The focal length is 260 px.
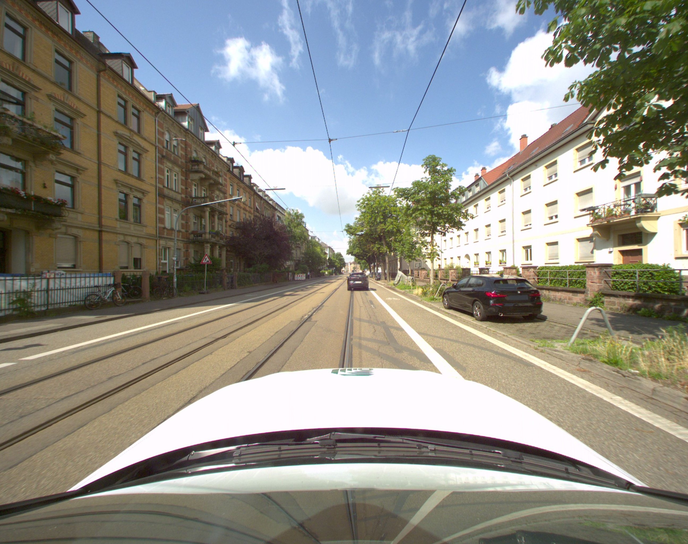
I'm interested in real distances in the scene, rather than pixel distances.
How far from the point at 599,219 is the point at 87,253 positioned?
103 ft

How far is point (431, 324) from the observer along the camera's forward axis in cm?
751

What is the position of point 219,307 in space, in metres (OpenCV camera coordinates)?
(-5.93, 1.66, 11.84)

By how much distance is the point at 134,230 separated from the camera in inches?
791

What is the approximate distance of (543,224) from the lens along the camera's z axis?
20.1 m

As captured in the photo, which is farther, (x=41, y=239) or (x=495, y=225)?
(x=495, y=225)

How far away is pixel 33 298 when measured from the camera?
888cm

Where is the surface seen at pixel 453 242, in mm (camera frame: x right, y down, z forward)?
(15820, -4136, 39036)

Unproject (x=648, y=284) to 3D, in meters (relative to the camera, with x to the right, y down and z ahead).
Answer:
(12.11, 0.57, 10.39)

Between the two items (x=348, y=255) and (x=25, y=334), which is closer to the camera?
(x=25, y=334)

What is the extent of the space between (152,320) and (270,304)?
4.70 metres

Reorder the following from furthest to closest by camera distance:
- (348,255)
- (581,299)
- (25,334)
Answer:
(348,255) → (581,299) → (25,334)

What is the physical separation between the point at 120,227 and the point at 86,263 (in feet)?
11.4

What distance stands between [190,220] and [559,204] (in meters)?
32.7

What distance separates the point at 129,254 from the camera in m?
19.7

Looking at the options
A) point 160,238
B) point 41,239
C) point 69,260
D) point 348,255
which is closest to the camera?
point 41,239

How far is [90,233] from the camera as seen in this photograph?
55.2 feet

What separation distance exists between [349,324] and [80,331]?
757 centimetres

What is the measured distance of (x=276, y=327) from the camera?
23.8 feet

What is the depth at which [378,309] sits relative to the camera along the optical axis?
10.6 m

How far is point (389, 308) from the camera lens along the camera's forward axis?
10726 mm

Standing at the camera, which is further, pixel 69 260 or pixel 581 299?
pixel 69 260

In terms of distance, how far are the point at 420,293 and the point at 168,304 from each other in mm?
13840
